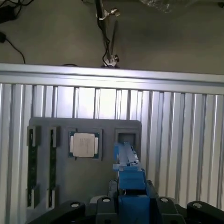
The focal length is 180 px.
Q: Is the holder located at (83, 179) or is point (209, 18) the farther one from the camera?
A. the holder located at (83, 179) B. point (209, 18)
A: B. point (209, 18)
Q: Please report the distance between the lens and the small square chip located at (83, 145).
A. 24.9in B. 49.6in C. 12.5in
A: C. 12.5in
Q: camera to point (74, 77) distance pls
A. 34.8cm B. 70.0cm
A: A. 34.8cm
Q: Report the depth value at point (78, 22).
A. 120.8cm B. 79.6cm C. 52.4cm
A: A. 120.8cm
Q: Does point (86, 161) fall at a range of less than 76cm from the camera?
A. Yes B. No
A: A. Yes
